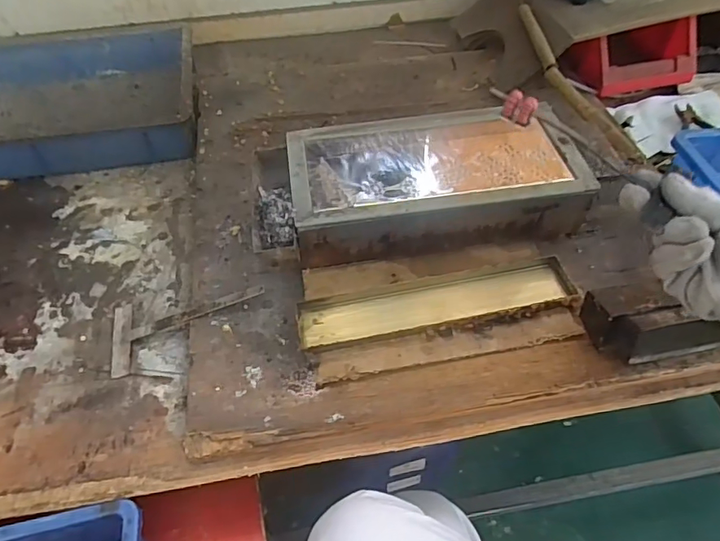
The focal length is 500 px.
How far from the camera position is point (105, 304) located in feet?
1.97

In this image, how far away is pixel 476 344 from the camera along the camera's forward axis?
52.2 cm

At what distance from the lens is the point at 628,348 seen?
48.8 centimetres

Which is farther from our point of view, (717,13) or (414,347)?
(717,13)

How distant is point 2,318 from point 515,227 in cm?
60.5

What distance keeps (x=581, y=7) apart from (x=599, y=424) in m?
0.96

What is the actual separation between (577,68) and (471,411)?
63.5 cm

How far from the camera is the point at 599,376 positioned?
0.50 meters

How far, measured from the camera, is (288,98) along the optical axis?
81.6 centimetres

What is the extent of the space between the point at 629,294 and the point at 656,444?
3.217 feet

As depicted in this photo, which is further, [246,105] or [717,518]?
[717,518]

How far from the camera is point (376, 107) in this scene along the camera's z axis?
786 millimetres

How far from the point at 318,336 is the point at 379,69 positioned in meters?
0.53

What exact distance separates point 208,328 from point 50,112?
1.827 ft

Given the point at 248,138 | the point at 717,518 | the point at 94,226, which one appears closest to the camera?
the point at 94,226

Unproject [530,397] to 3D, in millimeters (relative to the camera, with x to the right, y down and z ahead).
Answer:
(167, 124, 495)

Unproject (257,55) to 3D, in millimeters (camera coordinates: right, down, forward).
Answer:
(-194, -407, 957)

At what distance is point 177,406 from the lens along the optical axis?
1.689 ft

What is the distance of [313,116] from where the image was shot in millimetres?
787

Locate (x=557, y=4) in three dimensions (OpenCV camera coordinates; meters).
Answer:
(0.311, -0.419, 0.794)

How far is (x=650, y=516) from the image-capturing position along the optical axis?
1073 millimetres

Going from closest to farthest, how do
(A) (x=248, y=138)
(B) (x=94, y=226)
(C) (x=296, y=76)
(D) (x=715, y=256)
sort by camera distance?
(D) (x=715, y=256) → (B) (x=94, y=226) → (A) (x=248, y=138) → (C) (x=296, y=76)
